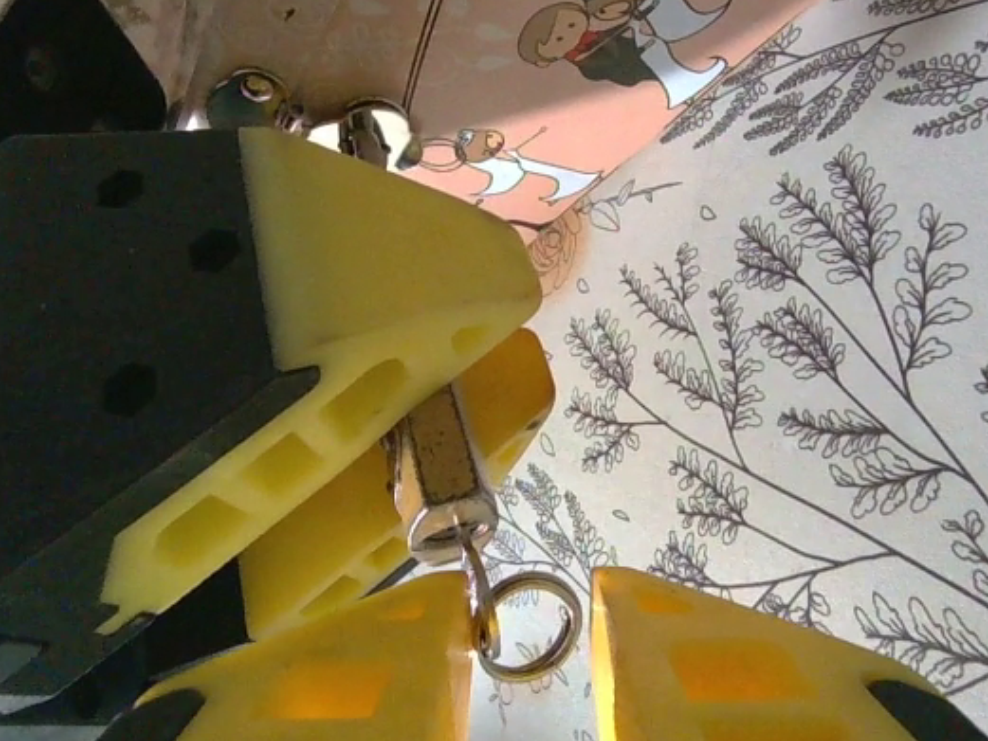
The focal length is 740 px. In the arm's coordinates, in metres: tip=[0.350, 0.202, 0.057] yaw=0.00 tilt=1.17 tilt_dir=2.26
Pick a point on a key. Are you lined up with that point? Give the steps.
Key: at (444, 472)
Spot straight below the gripper: (530, 605)
Gap right in the image ≈ 0.000 m
Gap up in the image ≈ 0.016 m
Image right, in the arm's axes = (cos(yaw), sin(yaw)) = (cos(0.00), sin(0.00)) = (1.000, 0.000)
Image up, in the arm's axes = (-sin(yaw), cos(yaw)) = (0.000, 1.000)
Move = gap right · image right + gap up · image up = 0.000 · (1.000, 0.000) + 0.016 · (0.000, 1.000) = (0.000, 0.016) m
New position = tip + move = (0.350, 0.202) + (0.000, 0.016) = (0.350, 0.218) m
Length of the move = √(0.000² + 0.016²) = 0.016 m
Lined up (within 0.02 m)? 0.016 < 0.02, so yes
